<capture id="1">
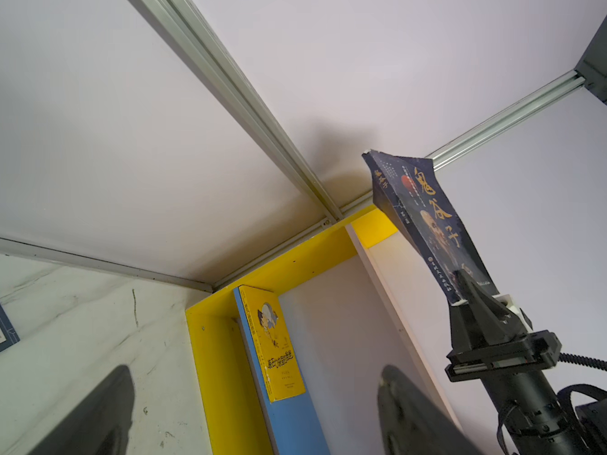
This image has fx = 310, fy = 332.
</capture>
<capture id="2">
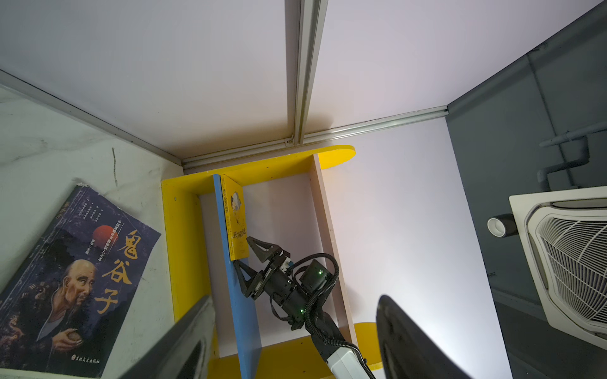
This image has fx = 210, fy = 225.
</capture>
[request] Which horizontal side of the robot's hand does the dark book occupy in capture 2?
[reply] left
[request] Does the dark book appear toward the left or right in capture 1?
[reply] right
